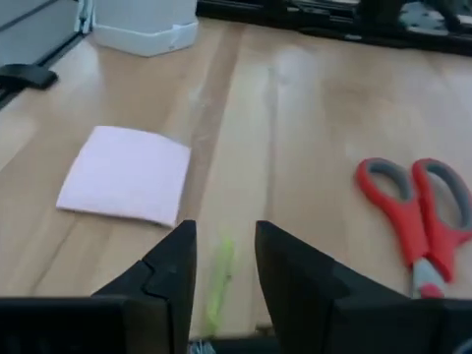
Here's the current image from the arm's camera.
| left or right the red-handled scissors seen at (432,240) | right |
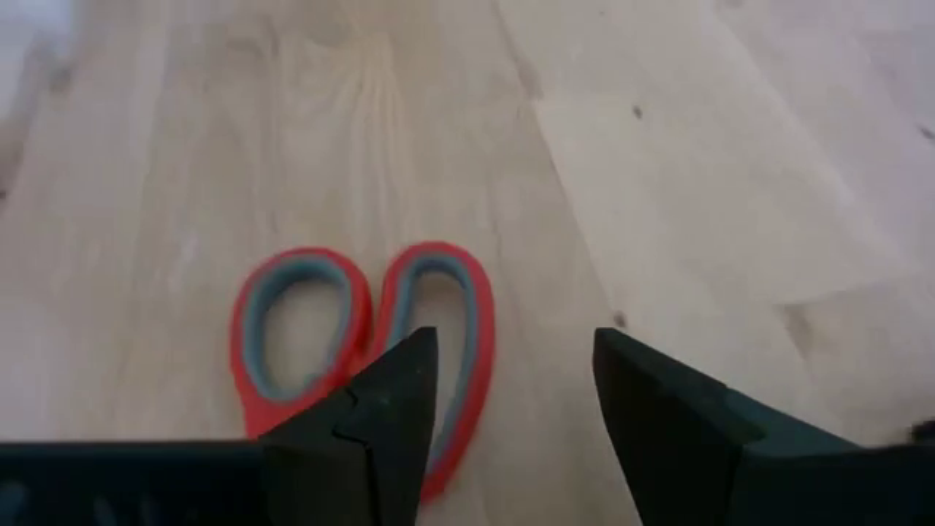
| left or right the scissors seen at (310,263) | left |
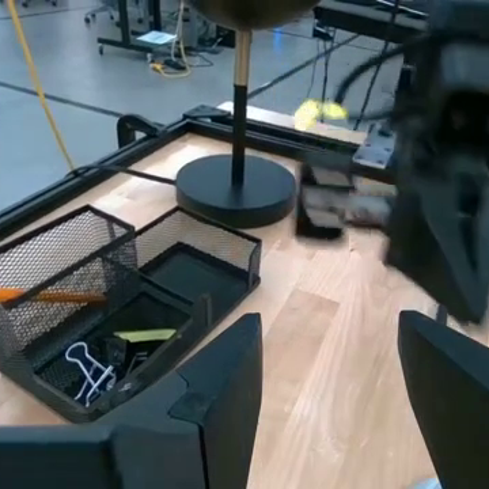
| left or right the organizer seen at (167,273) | left |
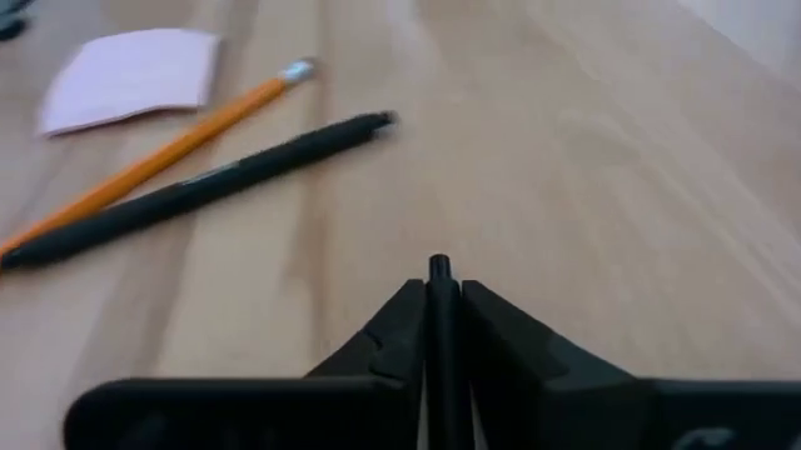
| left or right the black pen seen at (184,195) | left |
